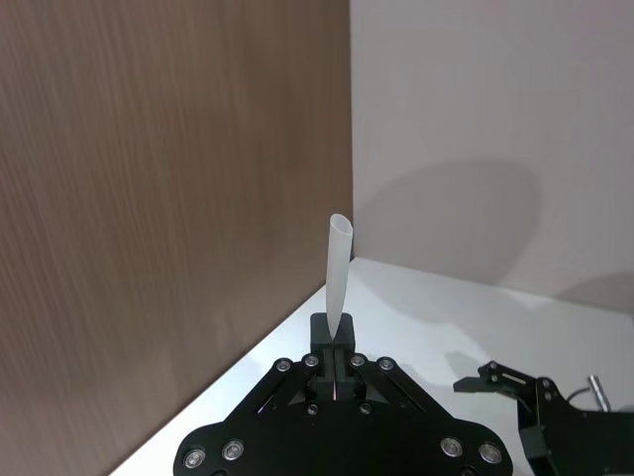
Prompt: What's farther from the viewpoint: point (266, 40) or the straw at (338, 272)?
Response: That would be point (266, 40).

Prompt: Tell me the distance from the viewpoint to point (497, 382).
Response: Looks like 11.9 in.

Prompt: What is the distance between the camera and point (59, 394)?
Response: Around 14.1 in.

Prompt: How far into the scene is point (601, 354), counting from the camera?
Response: 21.7 in.

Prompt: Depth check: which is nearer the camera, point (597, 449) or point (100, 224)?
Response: The closer one is point (597, 449).

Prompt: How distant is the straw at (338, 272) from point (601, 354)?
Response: I get 22.7 in.

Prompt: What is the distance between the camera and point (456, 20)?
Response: Approximately 23.2 in.

